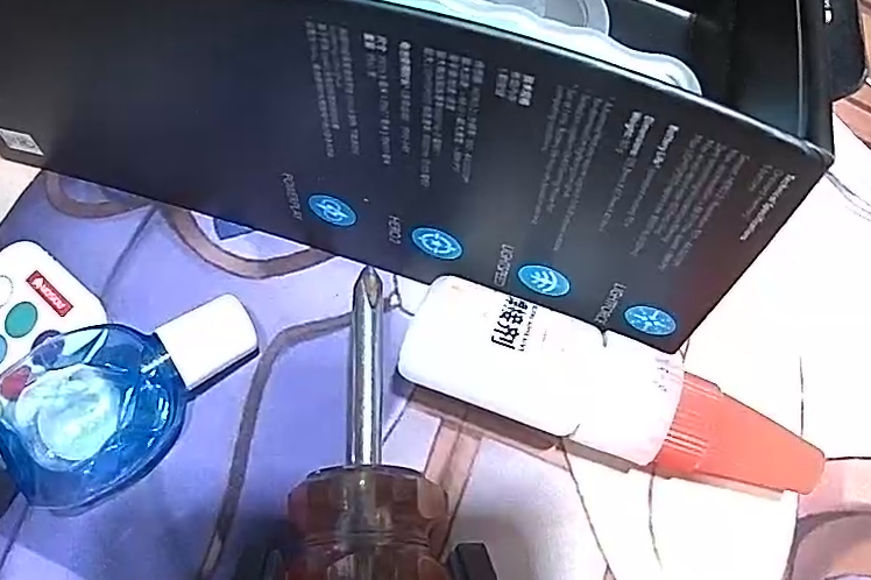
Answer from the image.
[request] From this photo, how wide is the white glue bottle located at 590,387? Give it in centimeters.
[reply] 2.1 centimeters
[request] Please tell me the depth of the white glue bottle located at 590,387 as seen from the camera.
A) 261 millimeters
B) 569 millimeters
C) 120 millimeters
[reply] C
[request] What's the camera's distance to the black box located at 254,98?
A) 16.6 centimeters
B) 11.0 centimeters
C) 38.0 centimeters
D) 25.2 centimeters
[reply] B
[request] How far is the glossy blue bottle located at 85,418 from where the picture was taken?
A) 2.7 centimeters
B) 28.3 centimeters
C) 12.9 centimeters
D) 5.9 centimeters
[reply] C
